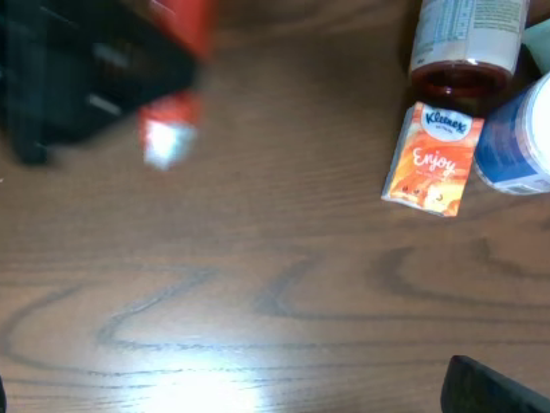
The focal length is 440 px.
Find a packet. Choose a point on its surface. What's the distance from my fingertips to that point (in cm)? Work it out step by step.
Where the fingertips would meet: pixel (213, 399), depth: about 9.5 cm
Packet: pixel (440, 133), depth: about 31.0 cm
Ahead = object depth - fingertip depth = 31.0 - 9.5 = 21.5 cm
Right of the fingertips: about 16.2 cm
Down from the fingertips: about -11.1 cm
Distance = sqrt(ahead^2 + right^2 + down^2) = sqrt(21.5^2 + 16.2^2 + (-11.1)^2) = 29.1 cm
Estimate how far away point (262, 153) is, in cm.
35.6
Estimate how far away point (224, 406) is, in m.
0.359
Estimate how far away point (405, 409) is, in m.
0.343
